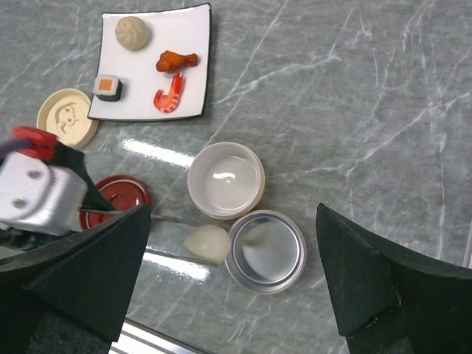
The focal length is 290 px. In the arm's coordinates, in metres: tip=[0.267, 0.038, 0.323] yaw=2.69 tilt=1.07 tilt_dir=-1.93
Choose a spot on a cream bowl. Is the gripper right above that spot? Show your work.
Cream bowl: at (226, 176)
Going straight down, the gripper lands at: (274, 222)
Offset right in the image ≈ -0.075 m
Offset up in the image ≈ 0.074 m
Image right, in the arm's axes = (cos(yaw), sin(yaw)) = (cos(2.69), sin(2.69)) = (-0.900, 0.436)
Image up, in the arm's axes = (-sin(yaw), cos(yaw)) = (-0.436, -0.900)
Move = offset right × image right + offset up × image up = -0.075 × (-0.900, 0.436) + 0.074 × (-0.436, -0.900) = (0.035, -0.099) m
Goal = tip + move = (0.267, 0.038) + (0.035, -0.099) = (0.302, -0.061) m
Distance to move = √(0.035² + (-0.099)²) = 0.105 m
Lined up (within 0.02 m)? 0.105 ≥ 0.02, so no
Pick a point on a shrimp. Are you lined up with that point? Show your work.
Shrimp: at (166, 103)
Going straight down, the gripper lands at: (274, 222)
Offset right in the image ≈ -0.180 m
Offset up in the image ≈ 0.203 m
Image right, in the arm's axes = (cos(yaw), sin(yaw)) = (cos(2.69), sin(2.69)) = (-0.900, 0.436)
Image up, in the arm's axes = (-sin(yaw), cos(yaw)) = (-0.436, -0.900)
Move = offset right × image right + offset up × image up = -0.180 × (-0.900, 0.436) + 0.203 × (-0.436, -0.900) = (0.073, -0.261) m
Goal = tip + move = (0.267, 0.038) + (0.073, -0.261) = (0.340, -0.223) m
Distance to move = √(0.073² + (-0.261)²) = 0.271 m
Lined up (within 0.02 m)? 0.271 ≥ 0.02, so no
